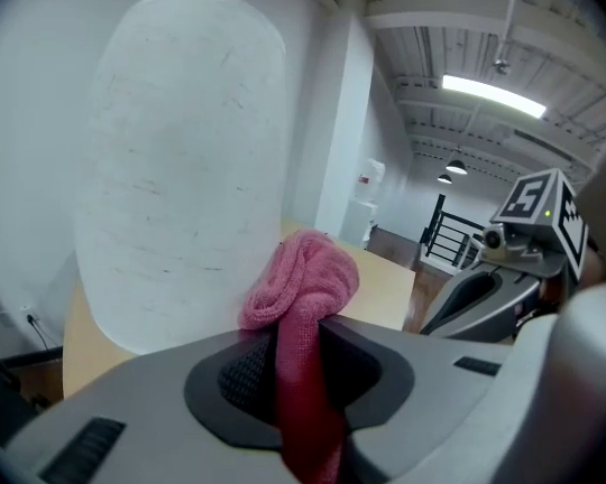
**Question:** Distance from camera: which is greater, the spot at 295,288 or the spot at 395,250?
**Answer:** The spot at 395,250

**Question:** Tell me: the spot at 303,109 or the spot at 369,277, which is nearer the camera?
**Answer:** The spot at 369,277

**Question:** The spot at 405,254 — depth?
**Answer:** About 3.1 m

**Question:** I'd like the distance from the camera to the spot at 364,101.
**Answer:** About 1.2 m

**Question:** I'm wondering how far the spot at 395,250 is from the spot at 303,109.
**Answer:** About 3.2 m

